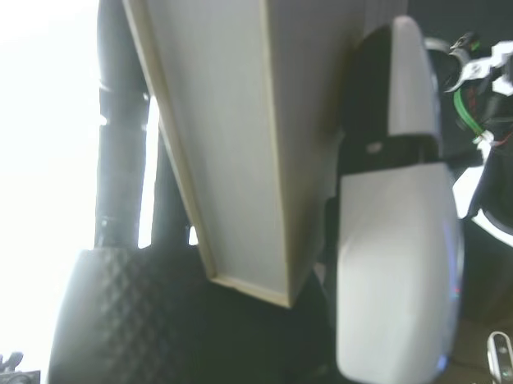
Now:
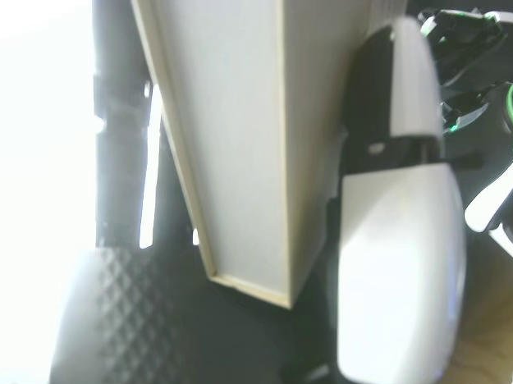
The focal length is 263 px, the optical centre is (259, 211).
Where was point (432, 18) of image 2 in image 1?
hidden
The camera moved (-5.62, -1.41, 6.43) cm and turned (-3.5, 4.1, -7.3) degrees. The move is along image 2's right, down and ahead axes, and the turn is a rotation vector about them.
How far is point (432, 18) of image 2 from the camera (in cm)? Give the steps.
Same point in image 1: hidden, so can't triangulate
Estimated depth ≈ 23.8 cm
